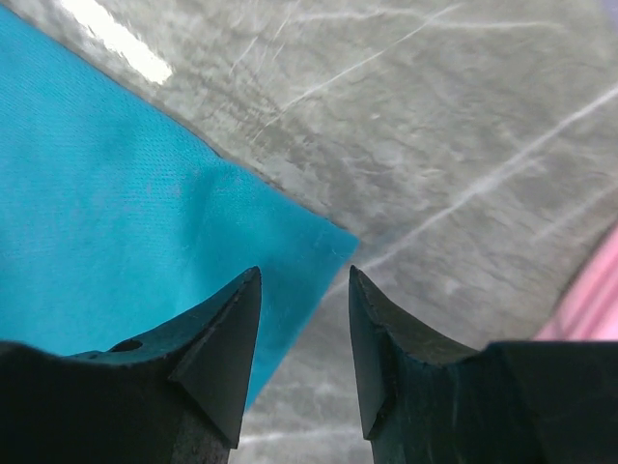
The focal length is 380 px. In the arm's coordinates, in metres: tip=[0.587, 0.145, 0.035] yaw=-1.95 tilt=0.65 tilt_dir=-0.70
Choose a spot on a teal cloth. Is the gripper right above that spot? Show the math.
Teal cloth: at (127, 222)
Going straight down, the gripper lands at: (296, 264)
Offset right in the image: about -0.065 m
Offset up in the image: about 0.023 m
Image right, in the arm's axes = (cos(yaw), sin(yaw)) = (cos(-1.95), sin(-1.95)) = (-0.370, -0.929)
Image up, in the arm's axes = (-sin(yaw), cos(yaw)) = (0.929, -0.370)
Move = offset right * image right + offset up * image up = -0.065 * (-0.370, -0.929) + 0.023 * (0.929, -0.370) = (0.045, 0.052) m
New position = tip + move = (0.587, 0.145) + (0.045, 0.052) = (0.632, 0.197) m
Length of the move = sqrt(0.045^2 + 0.052^2) = 0.069 m
Lined up (within 0.02 m)? 0.069 >= 0.02, so no
